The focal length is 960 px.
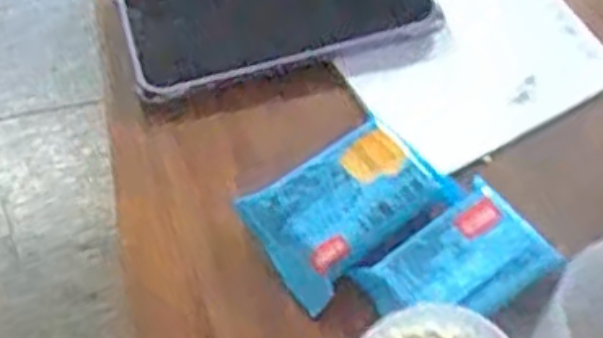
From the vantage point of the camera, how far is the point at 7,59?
1.56 meters

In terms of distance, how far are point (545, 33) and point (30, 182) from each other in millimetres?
1098

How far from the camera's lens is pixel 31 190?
1.45 metres

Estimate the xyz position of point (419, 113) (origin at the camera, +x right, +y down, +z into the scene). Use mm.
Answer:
(59, -28, 480)

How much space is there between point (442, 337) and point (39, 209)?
1.18 metres

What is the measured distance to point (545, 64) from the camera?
1.626ft

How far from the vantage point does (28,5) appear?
1.62 meters

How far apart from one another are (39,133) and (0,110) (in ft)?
0.26

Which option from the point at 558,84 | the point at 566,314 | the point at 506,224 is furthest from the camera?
the point at 558,84

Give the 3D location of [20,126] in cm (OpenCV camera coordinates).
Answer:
(-44.4, -6.7, 150.9)

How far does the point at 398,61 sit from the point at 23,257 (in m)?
1.04

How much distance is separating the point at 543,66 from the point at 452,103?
54mm

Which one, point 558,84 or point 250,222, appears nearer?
point 250,222

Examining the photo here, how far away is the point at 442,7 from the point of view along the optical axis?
50.1 centimetres

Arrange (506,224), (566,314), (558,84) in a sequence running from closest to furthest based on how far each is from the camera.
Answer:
1. (566,314)
2. (506,224)
3. (558,84)

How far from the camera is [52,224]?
4.644 feet

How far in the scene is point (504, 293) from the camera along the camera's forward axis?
0.43 meters

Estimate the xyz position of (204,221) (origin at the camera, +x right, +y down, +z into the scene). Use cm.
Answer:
(-4.6, 2.5, 45.4)

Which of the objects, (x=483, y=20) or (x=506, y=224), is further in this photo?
(x=483, y=20)

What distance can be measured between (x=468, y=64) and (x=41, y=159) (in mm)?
1096

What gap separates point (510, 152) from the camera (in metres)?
0.48

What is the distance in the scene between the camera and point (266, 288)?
44.0cm

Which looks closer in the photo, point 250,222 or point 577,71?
point 250,222
